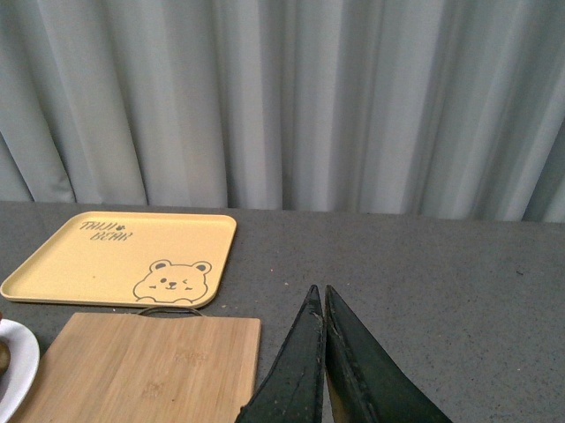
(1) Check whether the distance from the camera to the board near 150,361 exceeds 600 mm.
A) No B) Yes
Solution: A
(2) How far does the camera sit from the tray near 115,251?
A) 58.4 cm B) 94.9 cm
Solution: A
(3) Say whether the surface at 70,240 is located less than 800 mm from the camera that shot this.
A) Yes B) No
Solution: A
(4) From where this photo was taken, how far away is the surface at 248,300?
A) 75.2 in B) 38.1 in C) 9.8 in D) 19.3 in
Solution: D
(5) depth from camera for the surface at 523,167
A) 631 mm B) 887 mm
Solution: A
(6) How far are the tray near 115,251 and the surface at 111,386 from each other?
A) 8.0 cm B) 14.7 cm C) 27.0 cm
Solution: C
